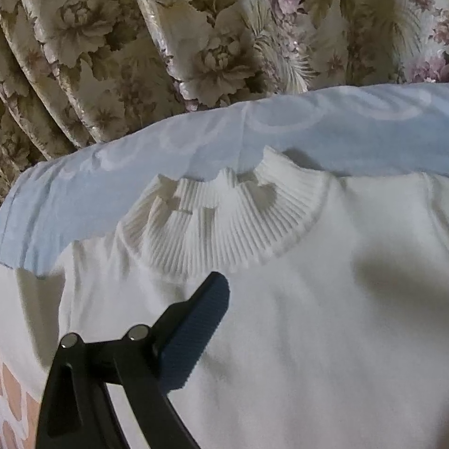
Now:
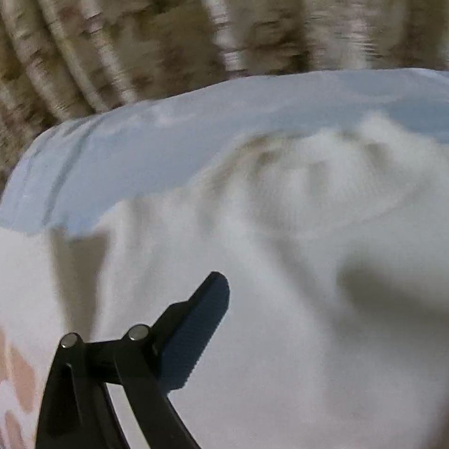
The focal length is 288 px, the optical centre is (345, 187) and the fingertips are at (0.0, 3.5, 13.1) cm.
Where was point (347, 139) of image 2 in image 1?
[243, 180]
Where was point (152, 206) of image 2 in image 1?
[91, 249]
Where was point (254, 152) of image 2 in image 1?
[163, 197]
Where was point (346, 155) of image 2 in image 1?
[236, 200]
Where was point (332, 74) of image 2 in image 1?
[252, 104]
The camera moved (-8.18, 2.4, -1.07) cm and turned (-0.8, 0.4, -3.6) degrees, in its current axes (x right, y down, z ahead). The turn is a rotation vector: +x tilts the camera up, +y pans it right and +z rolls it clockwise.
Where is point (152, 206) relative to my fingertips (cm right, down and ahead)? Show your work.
In image 1: (91, 249)
Lens distortion: too large to triangulate
Depth by eye ≈ 18.6 cm
Right of the camera ≈ -15.0 cm
Down from the camera ≈ 1.4 cm
Offset = (right, down, depth) - fingertips = (-15.0, 1.4, 18.6) - (0.0, 3.5, 13.1) = (-15.0, -2.1, 5.5) cm
Would closing now pinch that exact spot? no
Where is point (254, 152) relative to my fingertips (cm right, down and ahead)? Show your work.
In image 1: (163, 197)
Lens distortion: too large to triangulate
Depth by eye ≈ 20.9 cm
Right of the camera ≈ -6.9 cm
Down from the camera ≈ -2.6 cm
Offset = (right, down, depth) - fingertips = (-6.9, -2.6, 20.9) - (0.0, 3.5, 13.1) = (-6.9, -6.1, 7.8) cm
Would closing now pinch that exact spot? no
